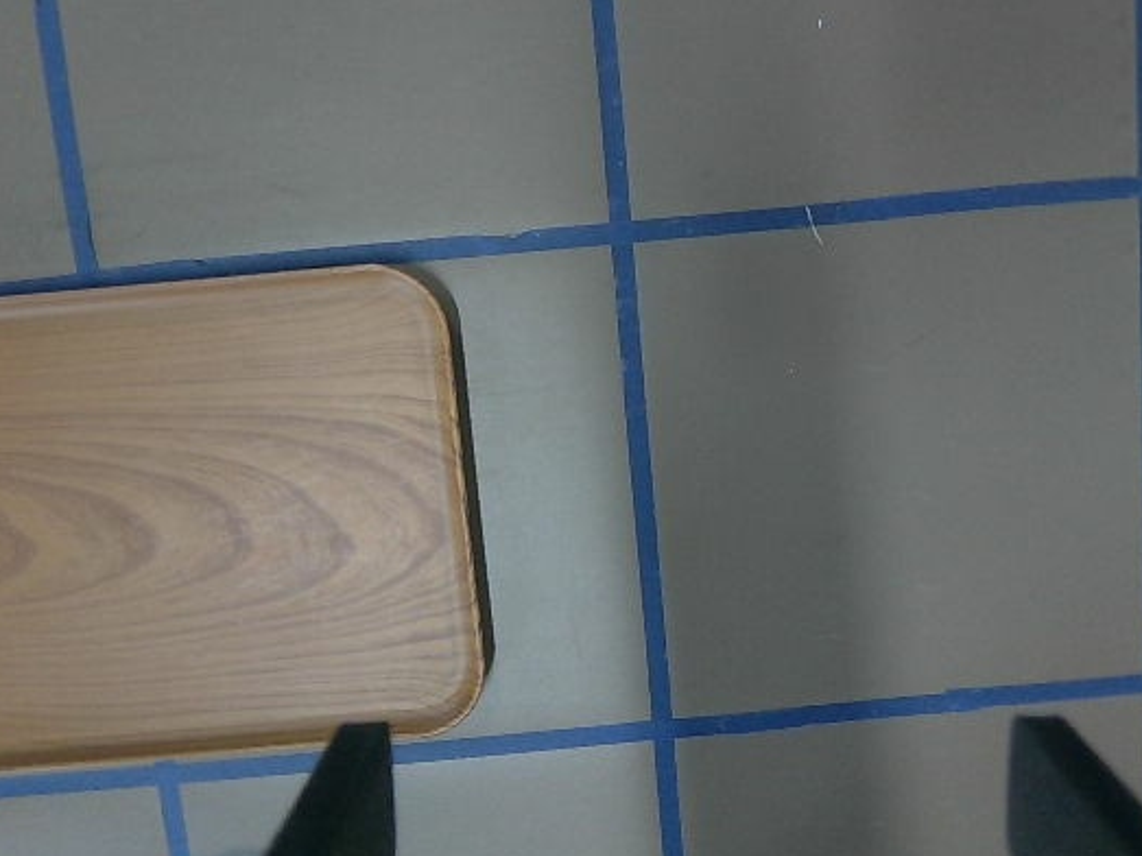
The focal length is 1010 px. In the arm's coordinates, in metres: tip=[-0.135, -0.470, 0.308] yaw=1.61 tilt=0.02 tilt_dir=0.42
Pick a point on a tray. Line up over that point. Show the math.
Tray: pixel (173, 509)
Spot straight below the gripper: (637, 421)
Gap right in the image: about -0.219 m
Gap up in the image: about -0.038 m
Image right, in the arm's axes = (cos(yaw), sin(yaw)) = (cos(1.61), sin(1.61)) = (-0.039, 0.999)
Image up, in the arm's axes = (-sin(yaw), cos(yaw)) = (-0.999, -0.039)
Move = gap right * image right + gap up * image up = -0.219 * (-0.039, 0.999) + (-0.038) * (-0.999, -0.039) = (0.047, -0.217) m
Target = tip + move = (-0.135, -0.470) + (0.047, -0.217) = (-0.088, -0.687) m
Distance to move = sqrt(0.047^2 + (-0.217)^2) = 0.222 m
Lined up already (within 0.02 m)? 0.222 >= 0.02, so no
